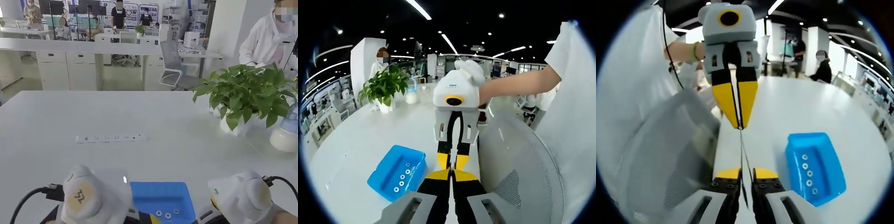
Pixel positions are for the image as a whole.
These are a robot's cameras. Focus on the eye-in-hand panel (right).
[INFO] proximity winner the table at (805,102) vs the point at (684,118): The point at (684,118)
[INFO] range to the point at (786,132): 0.283 meters
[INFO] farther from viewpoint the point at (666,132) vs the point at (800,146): The point at (800,146)
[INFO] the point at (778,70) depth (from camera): 2.210 meters
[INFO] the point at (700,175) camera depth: 0.189 meters
